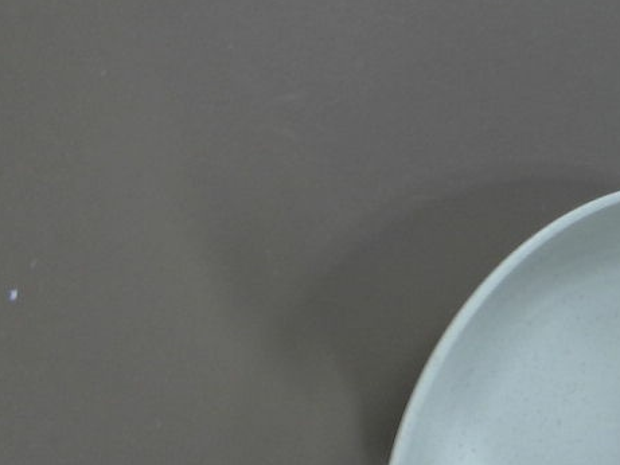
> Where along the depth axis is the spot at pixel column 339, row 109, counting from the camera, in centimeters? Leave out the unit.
18.5
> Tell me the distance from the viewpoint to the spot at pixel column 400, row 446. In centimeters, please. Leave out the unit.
17.2
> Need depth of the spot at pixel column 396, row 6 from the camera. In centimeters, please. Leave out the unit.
19.0
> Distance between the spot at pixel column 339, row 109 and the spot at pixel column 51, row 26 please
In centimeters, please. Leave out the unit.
8.1
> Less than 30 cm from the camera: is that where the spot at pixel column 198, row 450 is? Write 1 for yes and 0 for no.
1
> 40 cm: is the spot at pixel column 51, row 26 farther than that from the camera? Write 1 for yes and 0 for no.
0
